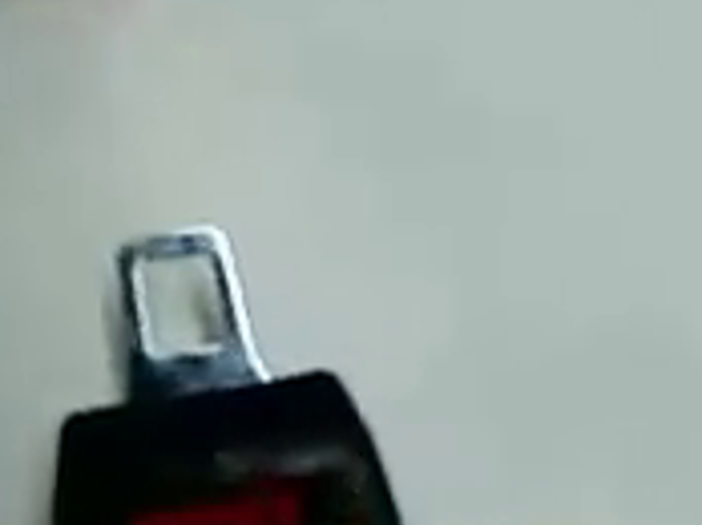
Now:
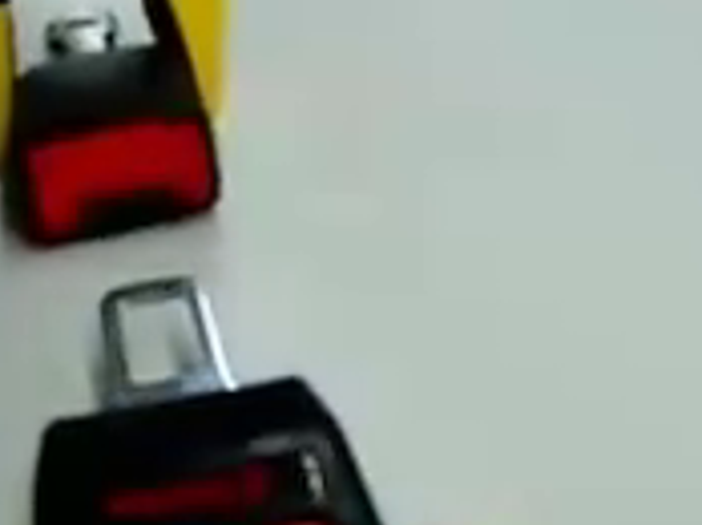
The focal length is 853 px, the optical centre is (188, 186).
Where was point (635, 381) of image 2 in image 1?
[451, 67]
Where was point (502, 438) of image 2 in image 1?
[339, 96]
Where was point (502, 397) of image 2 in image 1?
[342, 71]
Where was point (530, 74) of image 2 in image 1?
out of view
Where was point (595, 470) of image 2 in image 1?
[410, 120]
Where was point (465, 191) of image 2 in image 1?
out of view
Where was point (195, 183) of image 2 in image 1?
out of view
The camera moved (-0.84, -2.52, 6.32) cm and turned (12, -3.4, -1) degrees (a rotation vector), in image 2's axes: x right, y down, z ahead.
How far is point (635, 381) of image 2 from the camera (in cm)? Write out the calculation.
In image 1: (451, 67)
Lens distortion: too large to triangulate
Estimated depth ≈ 15.8 cm
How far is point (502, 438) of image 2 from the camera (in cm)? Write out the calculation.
In image 1: (339, 96)
Lens distortion: too large to triangulate
Estimated depth ≈ 15.0 cm
